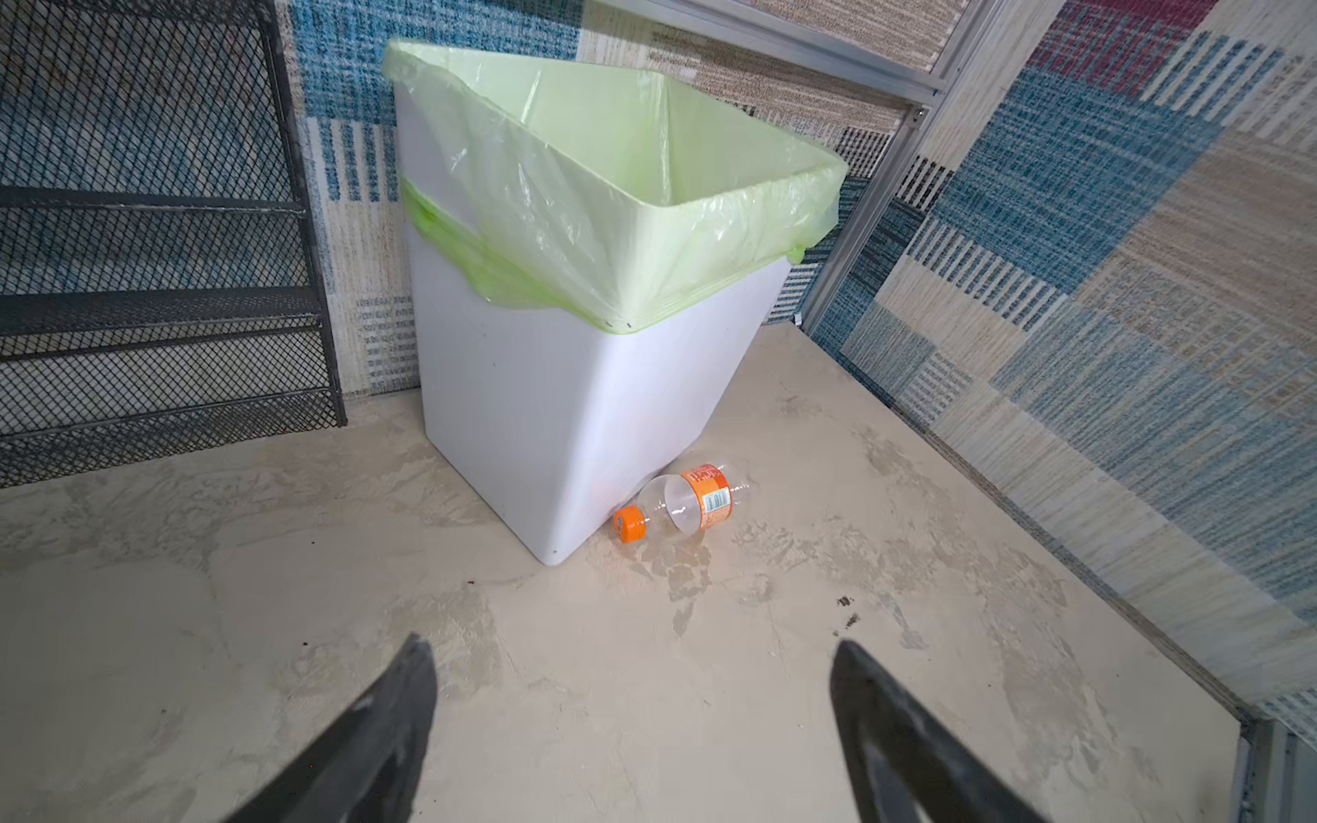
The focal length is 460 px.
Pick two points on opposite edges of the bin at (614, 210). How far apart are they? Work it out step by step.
Real size ≈ 41.6 cm
Edges: (558, 562), (620, 68)
Size in pixels = √((620 - 558)² + (562 - 68)²) = 498 px
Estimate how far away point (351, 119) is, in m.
0.363
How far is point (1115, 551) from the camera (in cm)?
60.4
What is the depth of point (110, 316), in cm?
34.1
